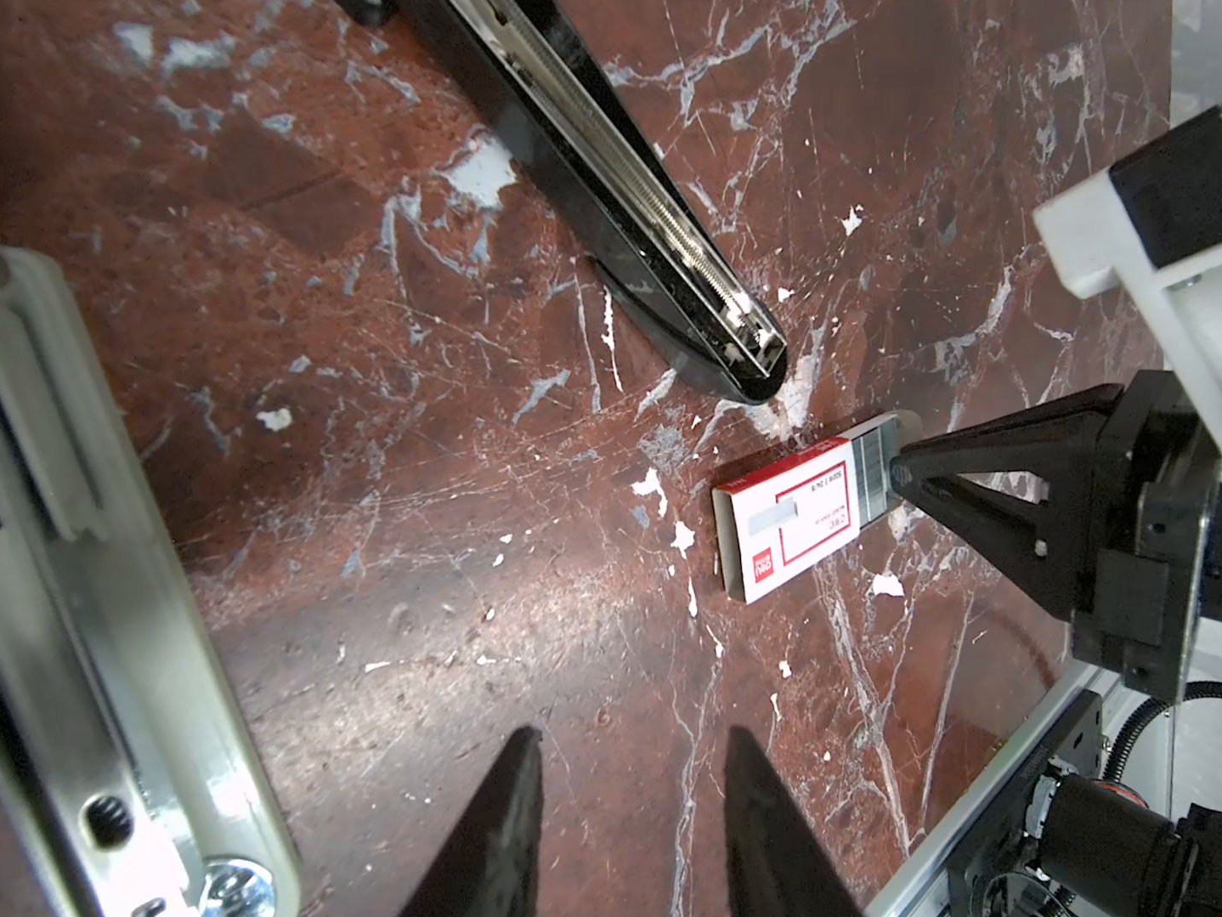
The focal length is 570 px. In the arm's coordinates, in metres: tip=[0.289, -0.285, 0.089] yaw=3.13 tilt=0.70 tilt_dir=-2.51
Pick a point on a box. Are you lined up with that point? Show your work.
Box: at (795, 509)
Where the gripper would land if lowered straight down: (464, 614)
Gap right in the image ~ 0.125 m
Gap up in the image ~ 0.015 m
Image right, in the arm's axes = (cos(yaw), sin(yaw)) = (cos(3.13), sin(3.13)) = (-1.000, 0.012)
Image up, in the arm's axes = (-sin(yaw), cos(yaw)) = (-0.012, -1.000)
Move = gap right * image right + gap up * image up = 0.125 * (-1.000, 0.012) + 0.015 * (-0.012, -1.000) = (-0.125, -0.013) m
Target = tip + move = (0.289, -0.285) + (-0.125, -0.013) = (0.164, -0.298) m
Distance to move = sqrt((-0.125)**2 + (-0.013)**2) = 0.126 m
Lined up (within 0.02 m)? 0.126 >= 0.02, so no
